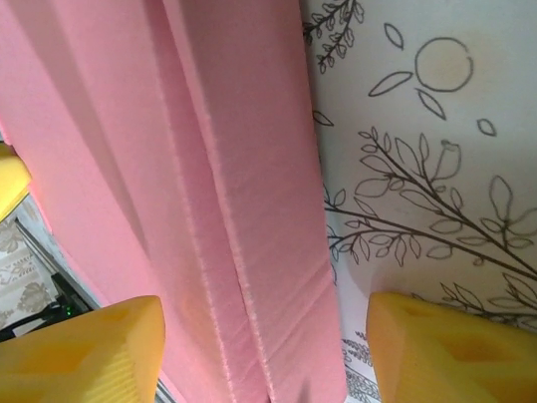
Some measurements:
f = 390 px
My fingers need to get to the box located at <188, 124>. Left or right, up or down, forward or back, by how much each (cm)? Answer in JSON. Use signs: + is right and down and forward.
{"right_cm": -1.3, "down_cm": -5.0, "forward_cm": -0.8}

